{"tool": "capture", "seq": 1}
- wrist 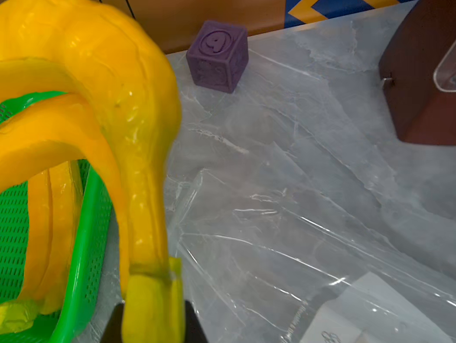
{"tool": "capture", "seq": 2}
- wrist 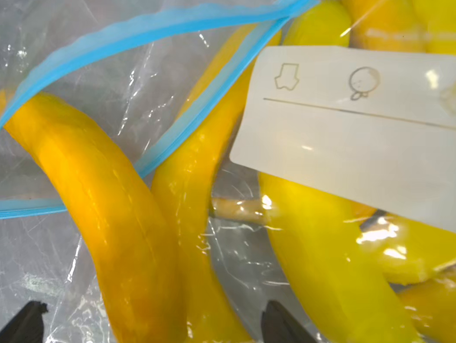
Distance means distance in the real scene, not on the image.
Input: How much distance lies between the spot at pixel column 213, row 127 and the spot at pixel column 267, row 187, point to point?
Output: 3.7cm
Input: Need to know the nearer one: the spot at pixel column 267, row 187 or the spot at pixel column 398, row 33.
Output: the spot at pixel column 267, row 187
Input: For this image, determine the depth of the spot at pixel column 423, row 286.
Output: 14.1cm
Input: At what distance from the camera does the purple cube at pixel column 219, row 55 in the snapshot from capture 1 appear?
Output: 34.3cm
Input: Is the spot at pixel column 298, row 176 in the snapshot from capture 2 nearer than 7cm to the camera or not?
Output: no
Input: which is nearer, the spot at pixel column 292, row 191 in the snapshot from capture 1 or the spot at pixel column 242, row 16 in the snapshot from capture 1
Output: the spot at pixel column 292, row 191 in the snapshot from capture 1
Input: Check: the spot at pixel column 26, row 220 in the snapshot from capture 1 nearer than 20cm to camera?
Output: no
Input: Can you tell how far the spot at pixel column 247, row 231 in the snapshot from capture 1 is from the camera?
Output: 31.5cm
